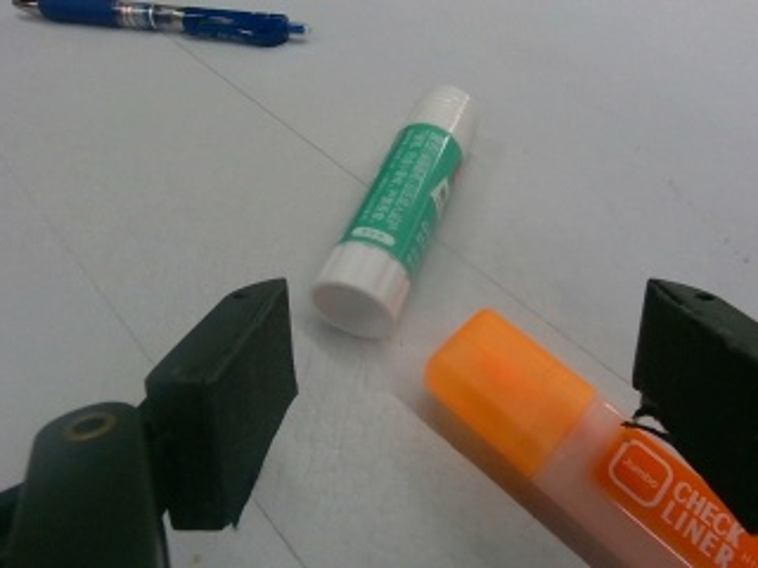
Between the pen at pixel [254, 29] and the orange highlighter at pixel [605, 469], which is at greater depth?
pen
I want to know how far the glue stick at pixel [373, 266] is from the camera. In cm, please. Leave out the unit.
13.8
